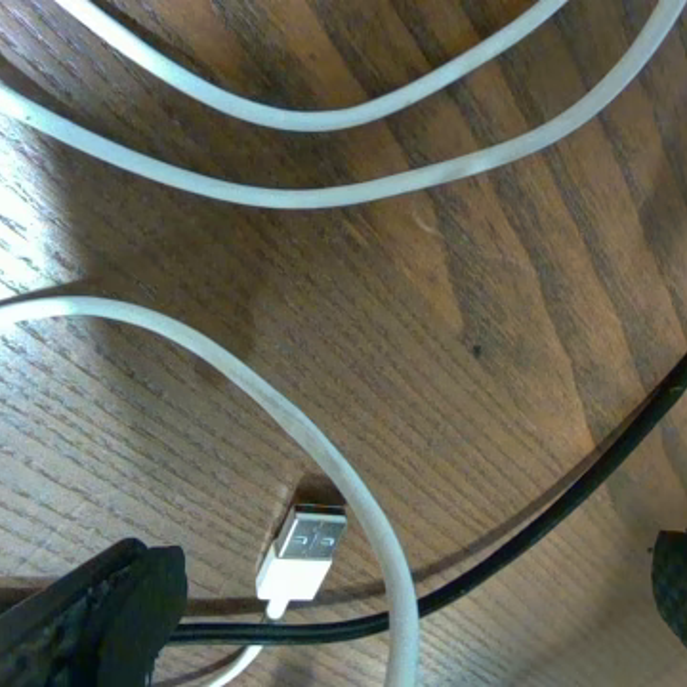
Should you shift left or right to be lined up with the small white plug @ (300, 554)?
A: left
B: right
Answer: A
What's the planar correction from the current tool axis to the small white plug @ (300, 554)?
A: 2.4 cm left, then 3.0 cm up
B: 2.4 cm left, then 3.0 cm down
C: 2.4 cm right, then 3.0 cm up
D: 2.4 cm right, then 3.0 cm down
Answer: B
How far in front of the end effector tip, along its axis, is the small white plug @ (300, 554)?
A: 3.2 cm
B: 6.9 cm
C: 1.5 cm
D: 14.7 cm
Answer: A
